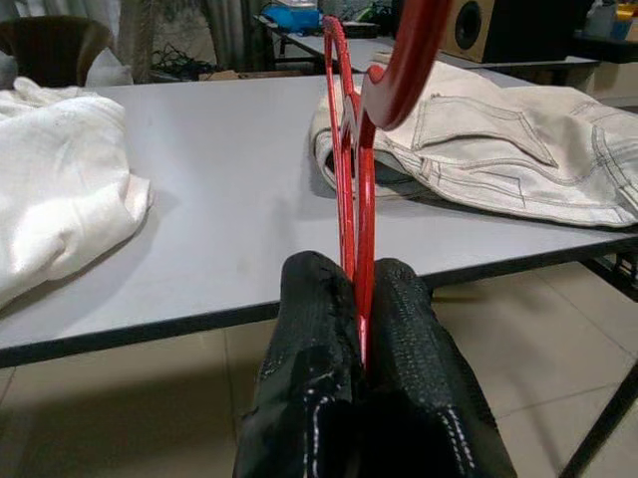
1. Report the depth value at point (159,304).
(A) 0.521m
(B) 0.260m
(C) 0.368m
B
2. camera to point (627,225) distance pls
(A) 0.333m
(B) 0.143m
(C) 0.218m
A
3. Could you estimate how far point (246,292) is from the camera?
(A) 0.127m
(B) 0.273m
B
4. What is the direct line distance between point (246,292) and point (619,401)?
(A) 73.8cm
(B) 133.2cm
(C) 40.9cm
A
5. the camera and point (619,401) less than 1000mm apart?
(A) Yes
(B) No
A
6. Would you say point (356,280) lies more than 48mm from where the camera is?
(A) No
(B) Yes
B
